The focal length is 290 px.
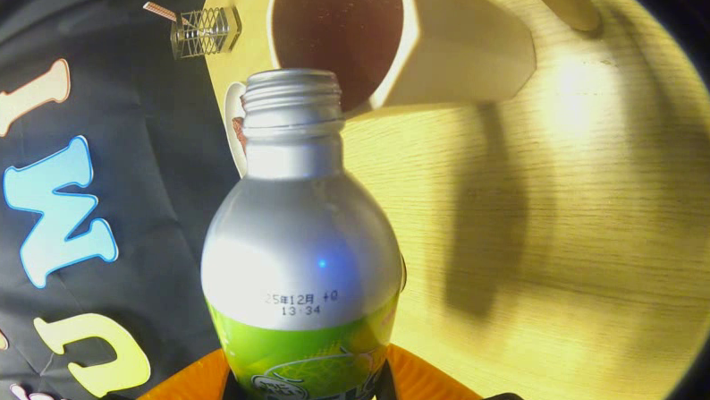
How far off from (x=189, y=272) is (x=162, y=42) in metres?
0.680

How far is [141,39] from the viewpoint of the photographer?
49.9cm

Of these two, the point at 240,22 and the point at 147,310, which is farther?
the point at 147,310

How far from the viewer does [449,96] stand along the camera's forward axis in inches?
4.85

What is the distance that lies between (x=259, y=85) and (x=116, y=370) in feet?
2.648

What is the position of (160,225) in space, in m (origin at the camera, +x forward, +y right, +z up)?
(0.527, -0.414, -0.055)

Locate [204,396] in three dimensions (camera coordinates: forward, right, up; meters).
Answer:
(0.072, -0.052, -0.082)

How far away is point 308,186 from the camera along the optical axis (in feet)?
0.254

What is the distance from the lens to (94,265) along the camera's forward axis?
433 millimetres

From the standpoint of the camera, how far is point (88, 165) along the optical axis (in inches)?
17.46

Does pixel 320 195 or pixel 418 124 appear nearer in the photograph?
pixel 320 195

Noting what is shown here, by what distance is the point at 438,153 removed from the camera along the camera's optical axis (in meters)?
0.218

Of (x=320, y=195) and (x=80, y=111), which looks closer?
(x=320, y=195)

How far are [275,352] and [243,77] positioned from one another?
17.95 inches

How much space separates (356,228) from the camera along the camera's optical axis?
0.078m

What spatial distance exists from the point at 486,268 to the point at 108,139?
0.735 m

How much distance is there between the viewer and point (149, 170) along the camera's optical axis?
52.3 cm

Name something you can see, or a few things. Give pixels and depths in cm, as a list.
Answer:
- table [536, 253]: 18.0 cm
